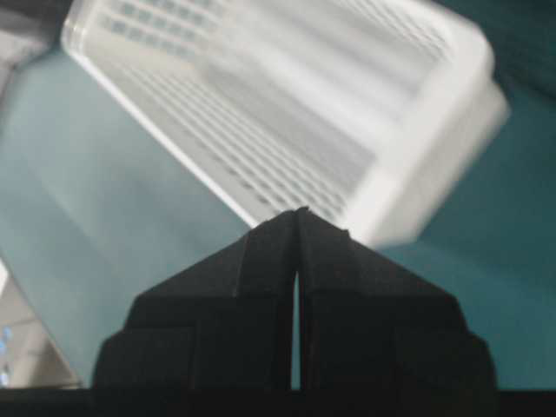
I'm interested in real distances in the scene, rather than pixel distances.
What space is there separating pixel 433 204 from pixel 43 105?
49.1 cm

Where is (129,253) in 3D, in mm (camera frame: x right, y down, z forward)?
(-140, 35, 545)

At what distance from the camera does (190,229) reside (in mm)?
493

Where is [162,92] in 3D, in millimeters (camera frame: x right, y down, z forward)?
(-83, -92, 416)

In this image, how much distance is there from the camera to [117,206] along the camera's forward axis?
55.9cm

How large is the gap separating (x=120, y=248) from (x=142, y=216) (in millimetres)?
45

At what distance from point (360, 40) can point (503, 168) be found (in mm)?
136

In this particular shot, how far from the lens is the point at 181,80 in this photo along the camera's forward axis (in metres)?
0.468

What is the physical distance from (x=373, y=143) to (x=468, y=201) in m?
0.077

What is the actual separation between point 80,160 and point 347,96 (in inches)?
13.00

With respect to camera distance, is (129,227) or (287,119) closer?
(287,119)

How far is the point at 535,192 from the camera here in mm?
322

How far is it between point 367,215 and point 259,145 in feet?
0.529

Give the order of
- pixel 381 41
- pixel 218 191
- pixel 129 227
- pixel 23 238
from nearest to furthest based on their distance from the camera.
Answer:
pixel 218 191 < pixel 381 41 < pixel 129 227 < pixel 23 238

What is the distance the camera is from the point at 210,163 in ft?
1.097

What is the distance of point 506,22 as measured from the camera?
0.337 meters

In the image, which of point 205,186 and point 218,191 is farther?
point 205,186

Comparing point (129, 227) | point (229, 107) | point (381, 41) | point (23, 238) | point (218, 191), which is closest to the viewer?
point (218, 191)

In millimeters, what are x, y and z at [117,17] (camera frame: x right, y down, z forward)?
(-121, -154, 436)

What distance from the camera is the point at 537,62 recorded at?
1.067 ft

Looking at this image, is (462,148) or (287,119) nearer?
(462,148)

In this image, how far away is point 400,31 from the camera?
0.366 m

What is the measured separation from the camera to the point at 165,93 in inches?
16.42
